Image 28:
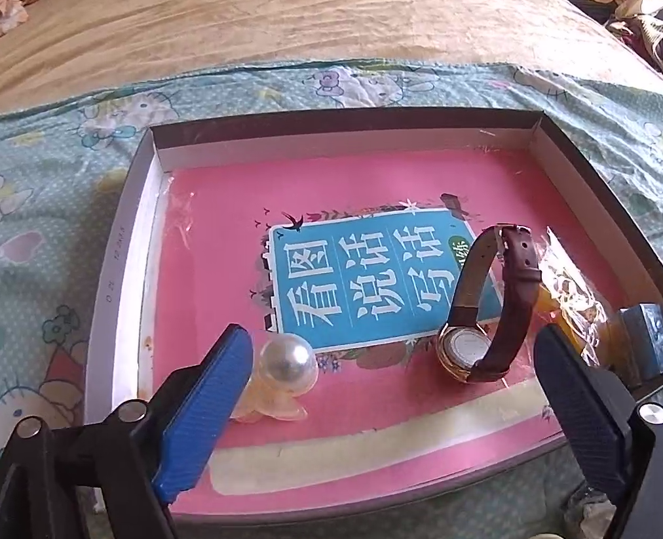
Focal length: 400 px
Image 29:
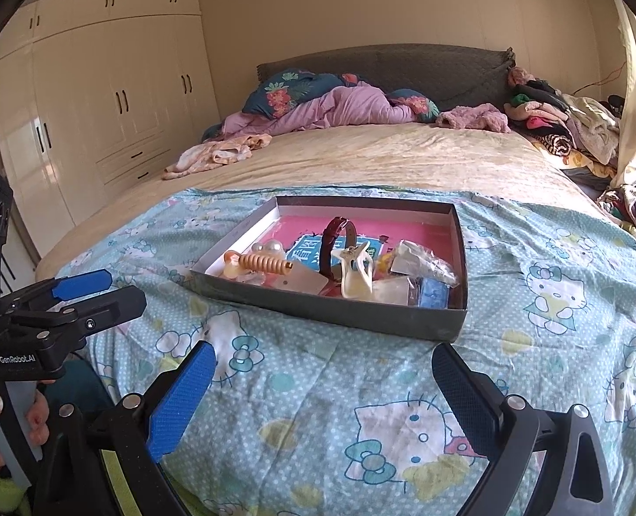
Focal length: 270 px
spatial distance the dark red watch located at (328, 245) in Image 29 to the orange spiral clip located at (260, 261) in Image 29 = 79 mm
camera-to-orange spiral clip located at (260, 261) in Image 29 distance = 295 mm
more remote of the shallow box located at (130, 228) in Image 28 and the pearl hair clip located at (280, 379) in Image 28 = The shallow box
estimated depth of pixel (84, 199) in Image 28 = 244 mm
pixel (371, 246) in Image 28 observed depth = 230 mm
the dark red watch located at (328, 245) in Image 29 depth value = 270 mm
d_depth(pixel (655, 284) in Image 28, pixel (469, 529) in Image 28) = 42 mm
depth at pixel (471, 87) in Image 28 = 351 mm
